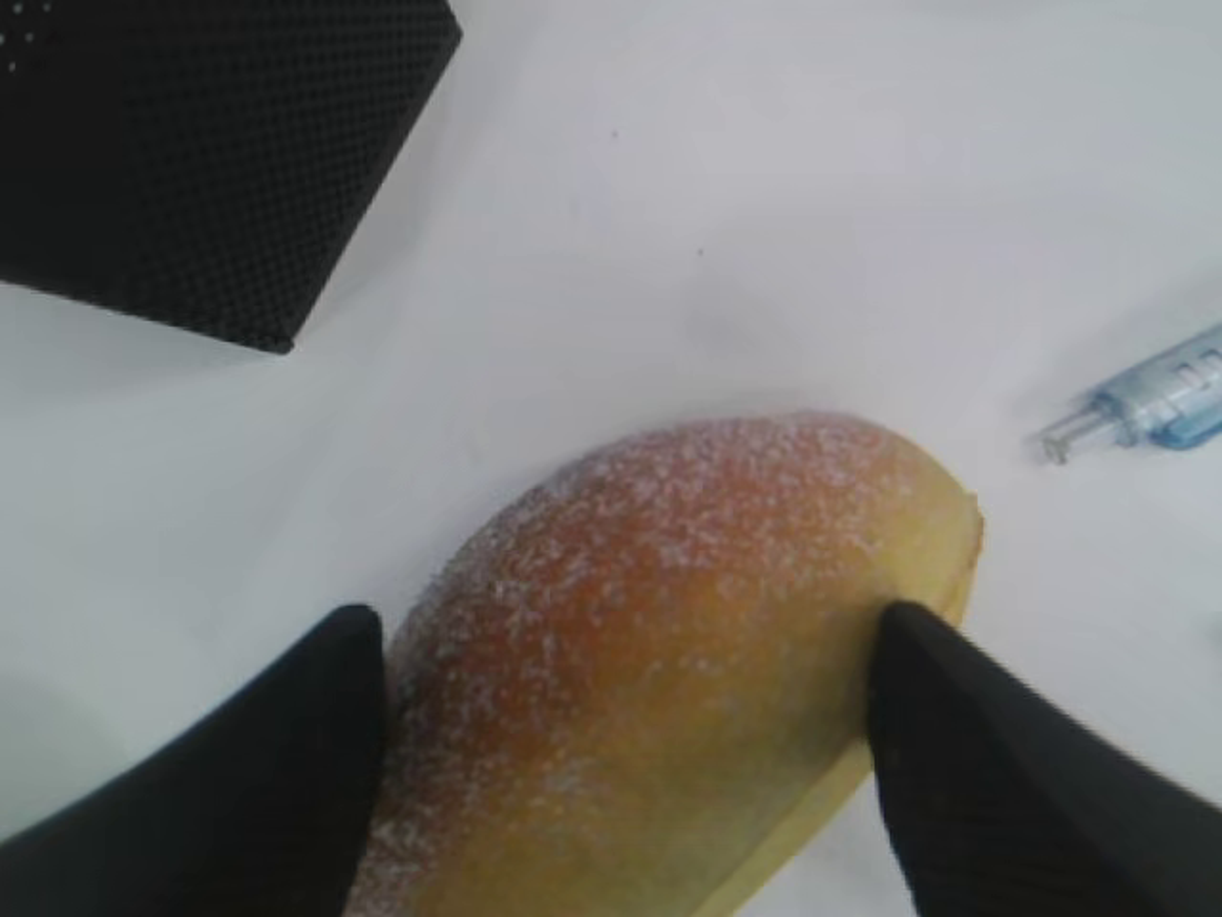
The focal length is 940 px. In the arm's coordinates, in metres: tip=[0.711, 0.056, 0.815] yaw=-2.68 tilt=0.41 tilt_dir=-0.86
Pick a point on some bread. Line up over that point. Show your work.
Bread: pixel (631, 673)
Where the gripper would land: (629, 675)
Gap right in the image ≈ 0.001 m
Gap up in the image ≈ 0.003 m
Image right, in the arm's axes = (cos(yaw), sin(yaw)) = (cos(-2.68), sin(-2.68)) = (-0.895, -0.445)
Image up, in the arm's axes = (-sin(yaw), cos(yaw)) = (0.445, -0.895)
Move = gap right × image right + gap up × image up = 0.001 × (-0.895, -0.445) + 0.003 × (0.445, -0.895) = (0.000, -0.003) m
Target = tip + move = (0.711, 0.056) + (0.000, -0.003) = (0.711, 0.053) m
Distance to move = √(0.000² + (-0.003)²) = 0.003 m
Lined up before the move (within 0.02 m)? 0.003 < 0.02, so yes
